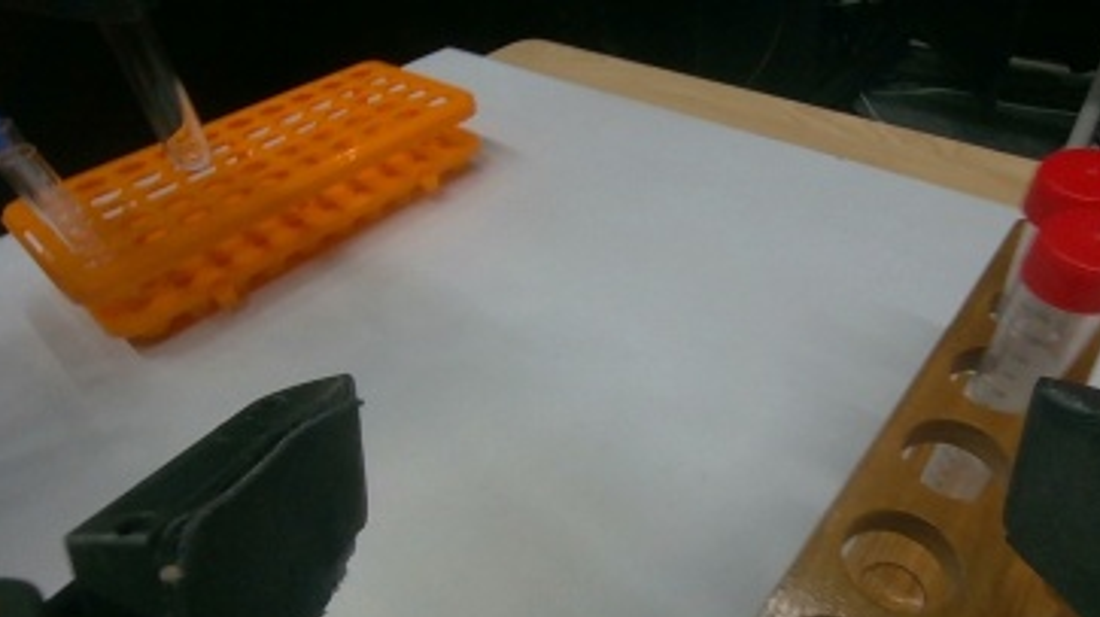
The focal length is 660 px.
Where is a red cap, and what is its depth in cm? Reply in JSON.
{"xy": [1092, 250], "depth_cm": 12.4}
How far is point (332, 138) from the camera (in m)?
0.385
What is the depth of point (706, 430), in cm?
26.8
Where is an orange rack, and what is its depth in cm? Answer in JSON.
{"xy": [350, 144], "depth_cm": 38.4}
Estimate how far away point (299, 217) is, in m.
0.375
